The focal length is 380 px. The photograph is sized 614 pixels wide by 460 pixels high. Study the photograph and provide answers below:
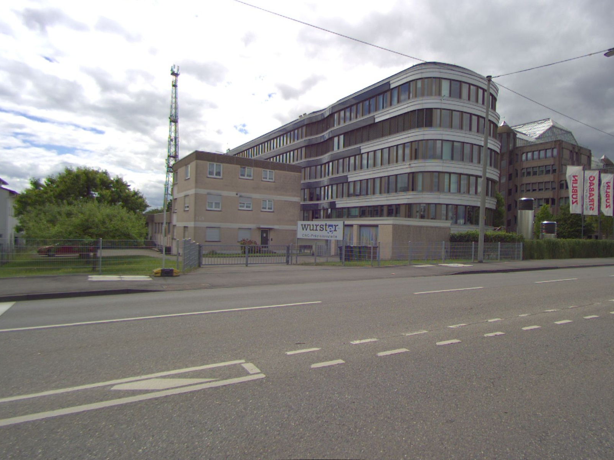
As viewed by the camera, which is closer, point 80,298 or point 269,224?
point 80,298

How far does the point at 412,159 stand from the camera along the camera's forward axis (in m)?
42.7

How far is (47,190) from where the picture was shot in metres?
24.7

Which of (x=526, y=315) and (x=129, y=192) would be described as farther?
(x=129, y=192)

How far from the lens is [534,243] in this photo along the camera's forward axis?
26026 mm

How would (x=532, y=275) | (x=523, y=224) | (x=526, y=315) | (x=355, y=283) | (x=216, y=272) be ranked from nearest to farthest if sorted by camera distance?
(x=526, y=315) < (x=355, y=283) < (x=216, y=272) < (x=532, y=275) < (x=523, y=224)

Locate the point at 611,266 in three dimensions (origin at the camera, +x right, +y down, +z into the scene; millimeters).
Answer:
(16499, 1887, 19692)

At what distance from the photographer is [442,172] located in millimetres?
42759

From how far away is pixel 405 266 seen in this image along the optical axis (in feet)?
55.0

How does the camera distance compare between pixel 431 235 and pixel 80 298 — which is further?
pixel 431 235

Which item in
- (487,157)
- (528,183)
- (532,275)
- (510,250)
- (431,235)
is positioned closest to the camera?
(532,275)

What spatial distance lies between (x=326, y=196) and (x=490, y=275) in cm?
4453

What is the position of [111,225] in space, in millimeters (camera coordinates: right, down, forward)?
(-7934, -164, 15801)

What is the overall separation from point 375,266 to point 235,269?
20.1ft

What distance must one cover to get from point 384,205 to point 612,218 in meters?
27.3

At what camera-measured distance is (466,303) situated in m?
8.18

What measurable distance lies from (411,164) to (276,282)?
3503 cm

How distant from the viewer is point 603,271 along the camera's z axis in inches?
658

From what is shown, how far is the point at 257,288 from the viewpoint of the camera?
1020 cm

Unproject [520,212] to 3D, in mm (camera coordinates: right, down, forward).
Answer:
(19623, -1536, 33808)

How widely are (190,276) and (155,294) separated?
2671 mm

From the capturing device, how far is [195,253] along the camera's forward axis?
18.5m

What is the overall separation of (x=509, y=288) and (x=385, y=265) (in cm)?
667
